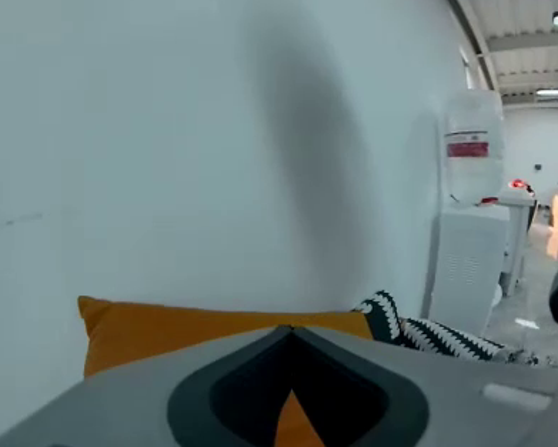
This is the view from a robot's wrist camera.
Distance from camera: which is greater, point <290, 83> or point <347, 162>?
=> Point <347, 162>.
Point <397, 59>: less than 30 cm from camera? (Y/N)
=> N.
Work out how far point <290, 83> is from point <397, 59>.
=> About 51.5 cm.
